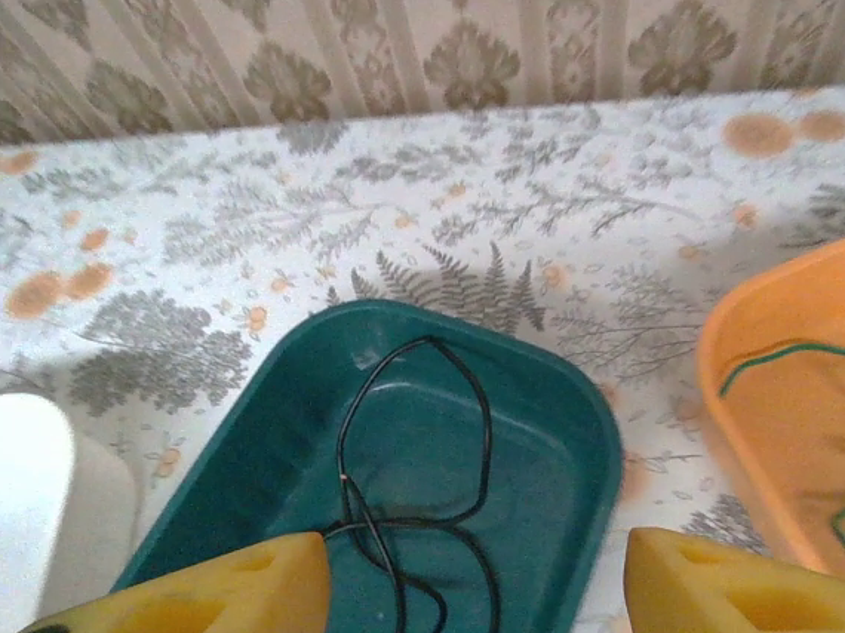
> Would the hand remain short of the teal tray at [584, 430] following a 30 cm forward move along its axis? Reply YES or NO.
NO
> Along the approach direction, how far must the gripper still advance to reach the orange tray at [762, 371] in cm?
17.8 cm
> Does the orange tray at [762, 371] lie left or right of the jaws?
right
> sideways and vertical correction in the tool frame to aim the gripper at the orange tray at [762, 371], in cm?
right by 14.3 cm / down by 6.1 cm
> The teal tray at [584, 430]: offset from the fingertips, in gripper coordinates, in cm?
right by 4.9 cm / down by 6.9 cm / forward by 14.0 cm
